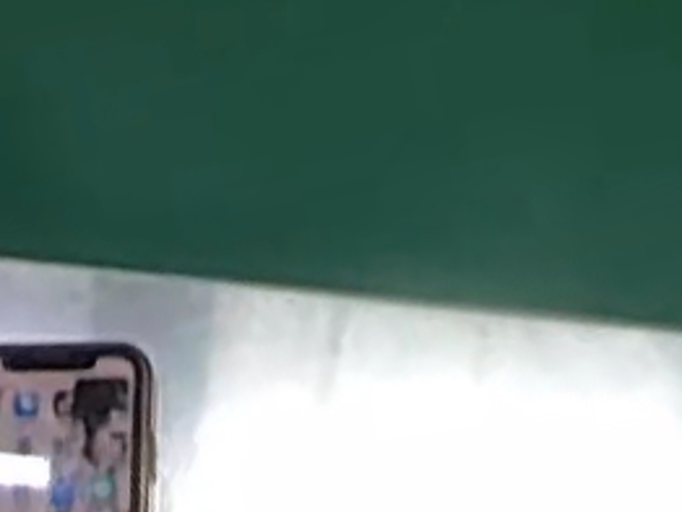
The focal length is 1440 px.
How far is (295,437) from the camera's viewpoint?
0.57 meters

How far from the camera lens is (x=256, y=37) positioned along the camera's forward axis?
73.0 cm

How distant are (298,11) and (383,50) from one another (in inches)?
1.90

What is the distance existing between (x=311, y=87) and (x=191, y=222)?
0.304 ft

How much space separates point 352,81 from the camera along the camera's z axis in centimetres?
74.5

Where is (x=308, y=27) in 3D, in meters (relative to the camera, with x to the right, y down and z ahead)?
(-0.016, -0.115, 0.736)

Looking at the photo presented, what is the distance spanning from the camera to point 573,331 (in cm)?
57.9

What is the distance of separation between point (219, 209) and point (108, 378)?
0.634 feet

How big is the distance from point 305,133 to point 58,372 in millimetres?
237

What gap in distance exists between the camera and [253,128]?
732 millimetres

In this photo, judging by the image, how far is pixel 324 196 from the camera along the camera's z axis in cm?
74.4

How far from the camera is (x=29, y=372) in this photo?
551mm

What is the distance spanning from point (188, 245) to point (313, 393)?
0.564ft

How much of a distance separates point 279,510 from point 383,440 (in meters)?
0.05

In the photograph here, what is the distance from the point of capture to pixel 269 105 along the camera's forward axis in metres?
0.73

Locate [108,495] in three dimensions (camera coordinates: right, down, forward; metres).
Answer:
(-0.086, 0.088, 0.531)

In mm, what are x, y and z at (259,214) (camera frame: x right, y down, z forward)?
(-41, -21, 733)

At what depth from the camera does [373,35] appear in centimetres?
74.3
